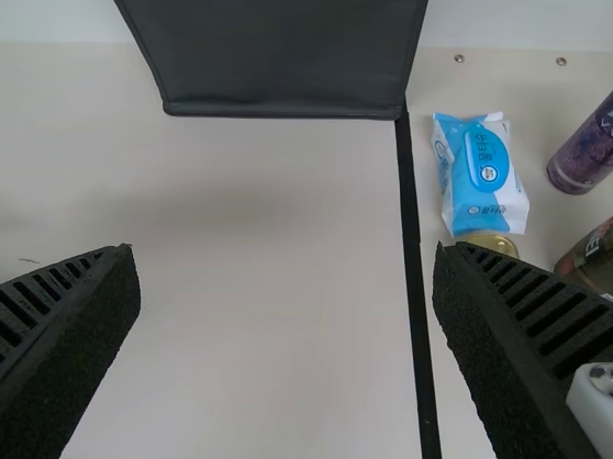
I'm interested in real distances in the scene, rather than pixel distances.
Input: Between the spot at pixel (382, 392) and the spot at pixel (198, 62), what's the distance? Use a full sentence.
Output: The distance from the spot at pixel (382, 392) to the spot at pixel (198, 62) is 393 millimetres.
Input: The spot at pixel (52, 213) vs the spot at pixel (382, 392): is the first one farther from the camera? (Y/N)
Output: Y.
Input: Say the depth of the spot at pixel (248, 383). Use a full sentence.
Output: Looking through the camera, the spot at pixel (248, 383) is about 412 millimetres away.
